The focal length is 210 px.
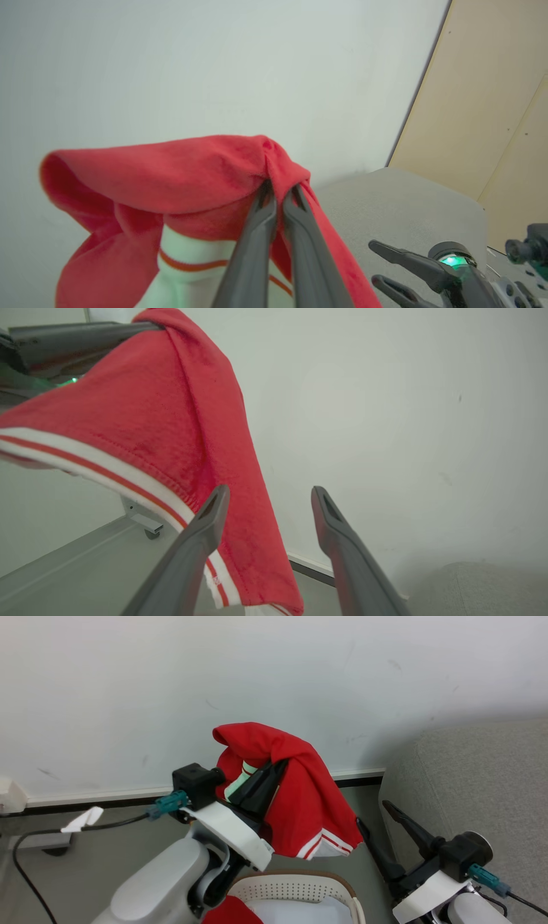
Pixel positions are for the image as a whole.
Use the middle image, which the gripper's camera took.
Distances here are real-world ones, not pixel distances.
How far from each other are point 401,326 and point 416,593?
529 mm

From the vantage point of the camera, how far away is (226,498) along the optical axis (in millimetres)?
105

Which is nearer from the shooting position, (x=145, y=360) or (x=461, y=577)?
(x=145, y=360)

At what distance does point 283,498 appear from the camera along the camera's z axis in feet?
2.17

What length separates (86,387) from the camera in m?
0.10

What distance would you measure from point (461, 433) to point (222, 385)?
48.2cm

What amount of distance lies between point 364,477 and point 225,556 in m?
0.46

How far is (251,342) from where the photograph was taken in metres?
0.53

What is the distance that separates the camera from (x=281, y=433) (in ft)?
1.92

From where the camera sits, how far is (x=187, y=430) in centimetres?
14.0

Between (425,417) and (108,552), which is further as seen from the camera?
(108,552)

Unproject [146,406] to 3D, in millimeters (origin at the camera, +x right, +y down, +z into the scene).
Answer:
(-76, -44, 124)

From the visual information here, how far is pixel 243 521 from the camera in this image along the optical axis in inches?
5.86

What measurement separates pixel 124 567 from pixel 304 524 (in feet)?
2.17

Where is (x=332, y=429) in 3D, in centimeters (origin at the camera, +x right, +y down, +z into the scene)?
(14.7, -12.5, 51.6)

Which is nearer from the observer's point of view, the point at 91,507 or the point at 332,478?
the point at 332,478

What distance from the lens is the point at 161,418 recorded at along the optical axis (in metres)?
0.13

